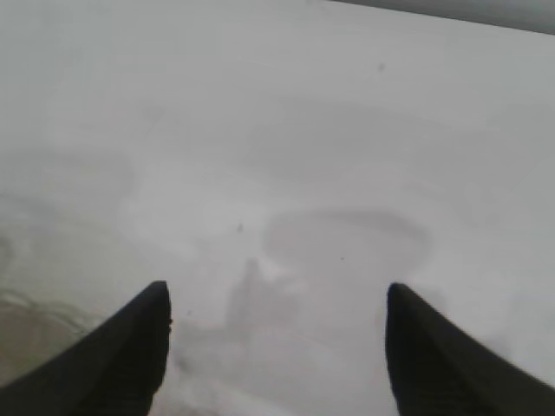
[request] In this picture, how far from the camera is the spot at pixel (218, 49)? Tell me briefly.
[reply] It's about 260 millimetres away.
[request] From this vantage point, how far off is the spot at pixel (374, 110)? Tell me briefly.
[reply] Its depth is about 239 millimetres.
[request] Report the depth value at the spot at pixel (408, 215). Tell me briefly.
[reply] It's roughly 226 millimetres from the lens.
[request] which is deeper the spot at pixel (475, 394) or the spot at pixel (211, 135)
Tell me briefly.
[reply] The more distant is the spot at pixel (211, 135).
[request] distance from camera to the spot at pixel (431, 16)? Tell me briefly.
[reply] 246 millimetres from the camera.
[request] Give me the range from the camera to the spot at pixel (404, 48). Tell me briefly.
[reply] It's roughly 244 millimetres from the lens.
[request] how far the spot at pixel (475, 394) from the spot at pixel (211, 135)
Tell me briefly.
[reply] Looks like 202 millimetres.
